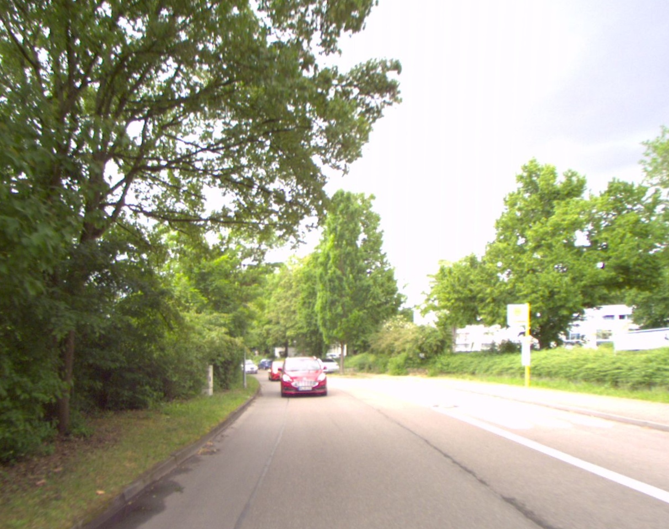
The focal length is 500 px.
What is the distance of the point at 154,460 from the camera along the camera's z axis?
6725 millimetres

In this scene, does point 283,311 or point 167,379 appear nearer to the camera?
point 167,379

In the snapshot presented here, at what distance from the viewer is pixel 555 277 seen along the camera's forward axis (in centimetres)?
2607

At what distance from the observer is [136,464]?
21.2 ft

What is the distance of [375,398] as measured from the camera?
19.0 meters

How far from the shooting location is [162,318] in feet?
36.5

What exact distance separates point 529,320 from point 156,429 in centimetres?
1673

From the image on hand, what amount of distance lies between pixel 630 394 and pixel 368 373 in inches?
939

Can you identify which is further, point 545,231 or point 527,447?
point 545,231

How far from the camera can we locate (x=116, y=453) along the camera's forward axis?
7133mm

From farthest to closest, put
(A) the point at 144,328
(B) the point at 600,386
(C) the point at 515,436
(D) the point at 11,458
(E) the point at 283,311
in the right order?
(E) the point at 283,311 → (B) the point at 600,386 → (A) the point at 144,328 → (C) the point at 515,436 → (D) the point at 11,458

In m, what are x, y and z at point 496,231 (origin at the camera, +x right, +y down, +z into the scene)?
(8.90, -1.55, 31.36)

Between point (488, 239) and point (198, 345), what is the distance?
2204cm

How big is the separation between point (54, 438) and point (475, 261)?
89.5 ft

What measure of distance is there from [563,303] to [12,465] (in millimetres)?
24899

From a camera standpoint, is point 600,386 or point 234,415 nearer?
point 234,415

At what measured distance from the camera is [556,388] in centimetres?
1961

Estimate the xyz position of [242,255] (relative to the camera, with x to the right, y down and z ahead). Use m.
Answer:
(-3.99, -0.33, 21.03)

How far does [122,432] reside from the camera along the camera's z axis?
860 centimetres

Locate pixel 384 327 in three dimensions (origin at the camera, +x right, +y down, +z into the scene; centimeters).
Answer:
(433, 606, 4806)

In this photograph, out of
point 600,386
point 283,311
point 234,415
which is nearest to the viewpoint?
point 234,415

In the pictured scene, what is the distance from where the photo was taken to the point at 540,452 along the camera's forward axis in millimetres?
8487

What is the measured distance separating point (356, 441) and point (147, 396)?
5.56 metres
